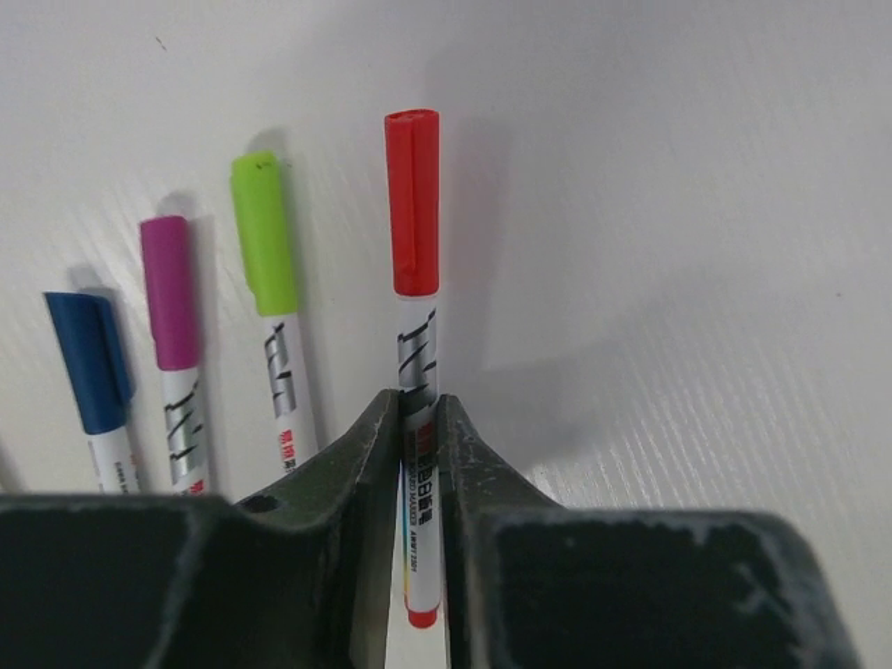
1. Toward the pen at x=81, y=317, how far does the red cap at x=410, y=131 need to go in each camera direction: left/right, up/down, forward/back? I need it in mm.
left by 94mm, down by 40mm, forward by 31mm
2. From the wrist camera's view, toward which side should the green cap at x=255, y=180 be moved to get in line with the gripper?
right
3. Image-space vertical direction needed to move the pen at x=81, y=317 onto the green cap at x=255, y=180: up or down?
up
